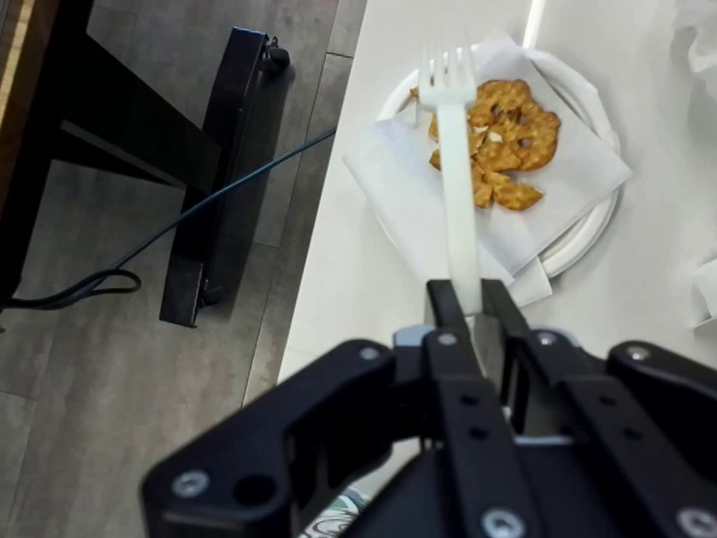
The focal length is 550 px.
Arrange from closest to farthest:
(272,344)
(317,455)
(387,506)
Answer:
(387,506), (317,455), (272,344)

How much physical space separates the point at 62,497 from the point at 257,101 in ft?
3.286

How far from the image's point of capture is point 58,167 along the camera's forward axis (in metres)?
1.283

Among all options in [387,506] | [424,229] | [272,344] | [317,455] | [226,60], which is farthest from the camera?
[272,344]

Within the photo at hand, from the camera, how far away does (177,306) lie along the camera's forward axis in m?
1.113

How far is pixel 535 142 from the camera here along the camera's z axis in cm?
32.7

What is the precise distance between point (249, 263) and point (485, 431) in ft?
3.868

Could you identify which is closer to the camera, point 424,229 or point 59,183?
point 424,229

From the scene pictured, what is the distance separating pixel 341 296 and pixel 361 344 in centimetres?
22.7

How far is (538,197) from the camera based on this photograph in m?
0.323

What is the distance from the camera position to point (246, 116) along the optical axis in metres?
1.150

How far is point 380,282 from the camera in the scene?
0.346 m

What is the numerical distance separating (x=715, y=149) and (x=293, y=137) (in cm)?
101.3

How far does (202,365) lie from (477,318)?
1.152 m

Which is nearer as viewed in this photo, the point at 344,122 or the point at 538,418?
the point at 538,418

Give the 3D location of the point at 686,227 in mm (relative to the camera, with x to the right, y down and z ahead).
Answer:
(200, -25, 332)

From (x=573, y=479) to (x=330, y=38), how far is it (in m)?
1.300

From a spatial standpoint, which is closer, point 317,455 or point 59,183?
point 317,455

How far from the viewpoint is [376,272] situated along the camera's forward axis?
0.347m

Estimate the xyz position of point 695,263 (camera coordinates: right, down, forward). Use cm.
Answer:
(20.4, -0.3, 33.0)

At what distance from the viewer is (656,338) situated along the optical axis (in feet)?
1.082

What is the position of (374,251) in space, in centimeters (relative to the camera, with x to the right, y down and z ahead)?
(1.0, -1.1, 34.8)

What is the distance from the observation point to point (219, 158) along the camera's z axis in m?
1.099
